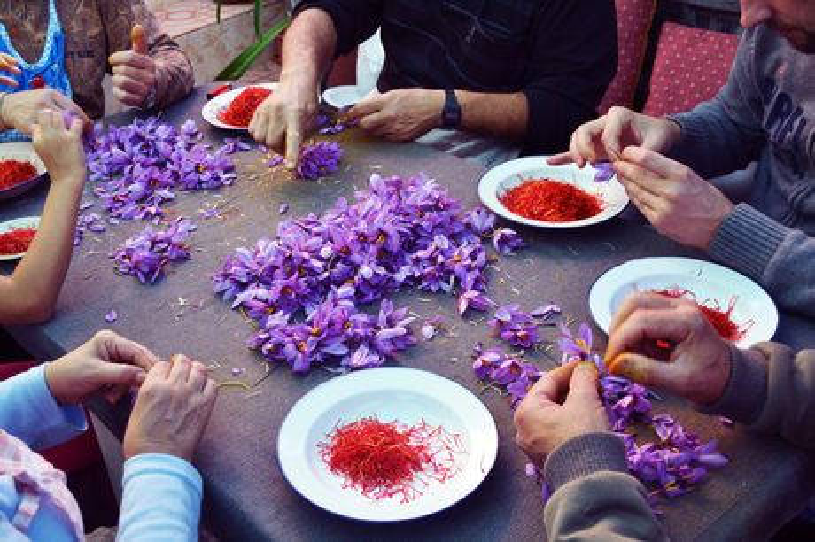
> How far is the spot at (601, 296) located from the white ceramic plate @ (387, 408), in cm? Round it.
30 cm.
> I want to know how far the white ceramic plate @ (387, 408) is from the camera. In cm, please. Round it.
81 cm.
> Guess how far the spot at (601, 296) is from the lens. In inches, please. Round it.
36 in.
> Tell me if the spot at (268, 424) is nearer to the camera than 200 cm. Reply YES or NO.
YES.
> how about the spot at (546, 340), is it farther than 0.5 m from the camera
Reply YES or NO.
YES.
